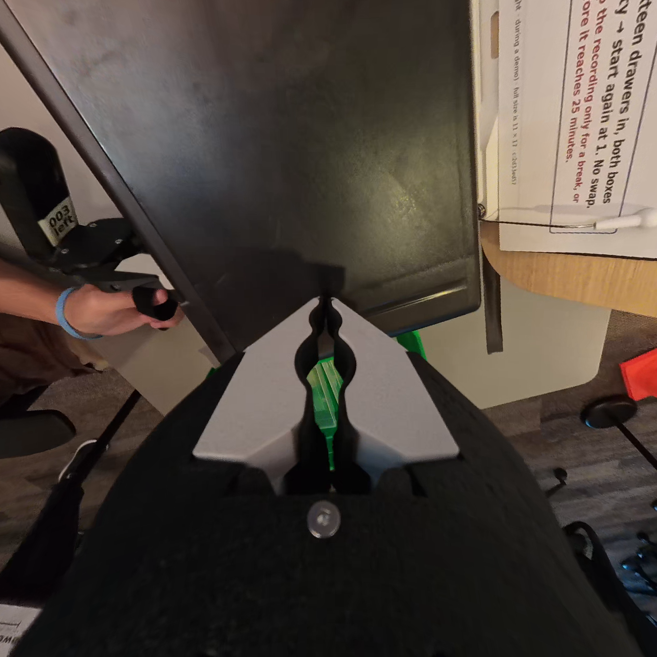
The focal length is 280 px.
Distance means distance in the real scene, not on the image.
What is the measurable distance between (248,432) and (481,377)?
505mm

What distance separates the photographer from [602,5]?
126 millimetres

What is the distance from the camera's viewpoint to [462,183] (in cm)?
12.5

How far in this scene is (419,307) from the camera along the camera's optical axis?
158 millimetres

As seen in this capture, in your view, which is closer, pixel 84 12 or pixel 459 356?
pixel 84 12

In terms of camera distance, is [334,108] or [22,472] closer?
[334,108]

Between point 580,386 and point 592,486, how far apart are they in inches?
43.21

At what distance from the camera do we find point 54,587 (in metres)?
0.537

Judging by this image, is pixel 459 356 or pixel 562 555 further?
pixel 459 356

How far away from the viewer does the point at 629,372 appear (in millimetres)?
1288

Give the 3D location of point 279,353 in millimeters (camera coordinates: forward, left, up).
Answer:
(95, 17, -9)

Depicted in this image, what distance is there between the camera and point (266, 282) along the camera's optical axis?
0.146 meters

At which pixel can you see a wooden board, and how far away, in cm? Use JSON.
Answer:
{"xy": [568, 275], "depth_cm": 20.1}

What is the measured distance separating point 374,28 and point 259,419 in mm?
136

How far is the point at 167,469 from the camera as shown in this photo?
2.41 inches

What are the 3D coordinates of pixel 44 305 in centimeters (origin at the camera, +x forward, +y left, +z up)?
(31.9, 32.8, 2.6)

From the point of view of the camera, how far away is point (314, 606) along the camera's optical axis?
0.040 m

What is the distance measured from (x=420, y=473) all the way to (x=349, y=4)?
14.6 centimetres
